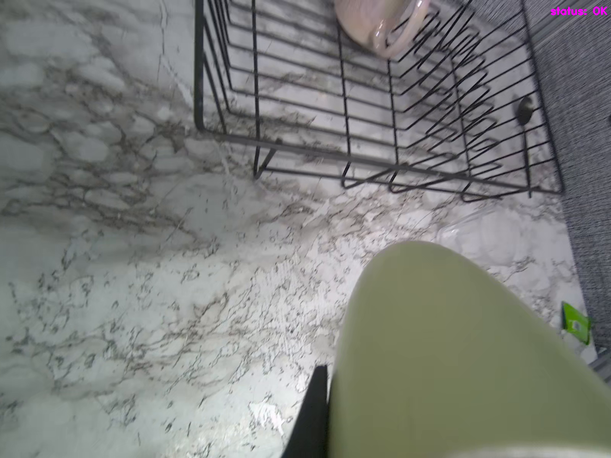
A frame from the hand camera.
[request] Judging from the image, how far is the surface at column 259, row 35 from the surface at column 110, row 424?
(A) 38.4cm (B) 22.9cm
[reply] A
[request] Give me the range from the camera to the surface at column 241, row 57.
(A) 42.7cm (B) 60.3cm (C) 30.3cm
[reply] C
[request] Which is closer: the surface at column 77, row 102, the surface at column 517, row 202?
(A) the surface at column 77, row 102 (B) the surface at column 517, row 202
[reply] A
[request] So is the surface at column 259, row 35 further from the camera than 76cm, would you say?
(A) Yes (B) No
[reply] B
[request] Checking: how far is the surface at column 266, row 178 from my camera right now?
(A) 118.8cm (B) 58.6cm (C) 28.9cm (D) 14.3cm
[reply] C
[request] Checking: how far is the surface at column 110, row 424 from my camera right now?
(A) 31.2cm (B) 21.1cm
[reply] B
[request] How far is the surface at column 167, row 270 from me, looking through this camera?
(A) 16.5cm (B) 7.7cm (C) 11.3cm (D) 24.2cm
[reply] D
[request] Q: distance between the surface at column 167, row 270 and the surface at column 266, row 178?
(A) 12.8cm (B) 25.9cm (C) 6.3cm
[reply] A
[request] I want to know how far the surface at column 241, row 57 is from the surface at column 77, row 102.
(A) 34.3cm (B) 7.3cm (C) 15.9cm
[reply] C
